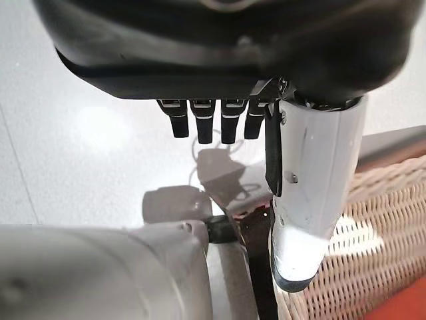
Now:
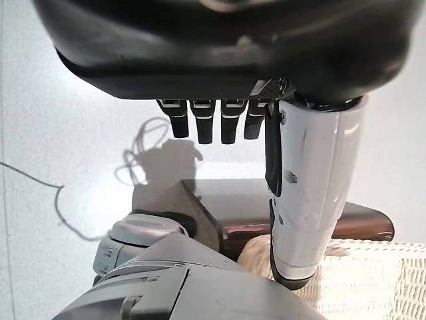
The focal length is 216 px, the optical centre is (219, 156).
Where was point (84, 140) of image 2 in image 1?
[99, 175]
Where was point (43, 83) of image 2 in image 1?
[49, 137]
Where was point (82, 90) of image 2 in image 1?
[83, 130]
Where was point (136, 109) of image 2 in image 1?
[136, 129]
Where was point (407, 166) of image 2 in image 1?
out of view
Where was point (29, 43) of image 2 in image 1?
[26, 107]
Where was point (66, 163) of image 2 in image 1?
[91, 201]
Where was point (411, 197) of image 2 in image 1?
out of view
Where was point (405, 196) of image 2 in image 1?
out of view
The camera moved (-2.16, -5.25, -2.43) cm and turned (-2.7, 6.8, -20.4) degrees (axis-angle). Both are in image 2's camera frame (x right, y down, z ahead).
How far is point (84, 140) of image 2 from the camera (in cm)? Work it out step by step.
Same point in image 1: (99, 175)
Lens distortion: small
Corrected for the turn = (99, 175) rotated by (2.7, -6.8, 20.4) degrees = (66, 115)
Disparity in y = 115 - 140 = -25 px
Pixels from centre = 115 - 156 = -41 px
Depth = (focal length * move down - pixels from centre * move ahead) / disparity = (216 * (-5.25) - (-41) * (-2.43)) / (-25) = (-1134 - 99.63) / (-25) = -1233.63 / (-25) = 49.3 cm
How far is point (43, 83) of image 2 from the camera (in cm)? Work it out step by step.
Same point in image 1: (49, 137)
Lens distortion: small
Corrected for the turn = (49, 137) rotated by (2.7, -6.8, 20.4) degrees = (23, 54)
Disparity in y = 54 - 83 = -29 px
Pixels from centre = 54 - 156 = -102 px
Depth = (focal length * move down - pixels from centre * move ahead) / disparity = (216 * (-5.25) - (-102) * (-2.43)) / (-29) = (-1134 - 247.86) / (-29) = -1381.86 / (-29) = 47.7 cm
